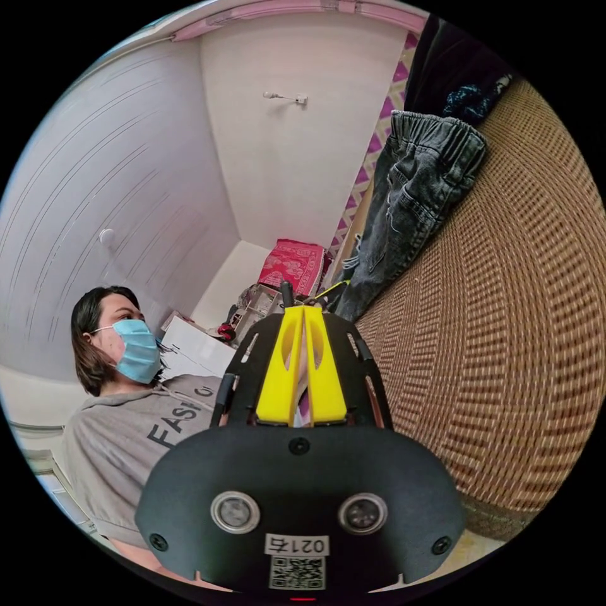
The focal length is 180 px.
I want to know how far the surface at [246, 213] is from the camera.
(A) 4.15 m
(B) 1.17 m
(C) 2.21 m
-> (A)
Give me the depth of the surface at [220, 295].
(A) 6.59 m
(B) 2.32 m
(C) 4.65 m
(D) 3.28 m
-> (C)
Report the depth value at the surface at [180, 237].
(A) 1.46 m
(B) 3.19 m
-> (B)
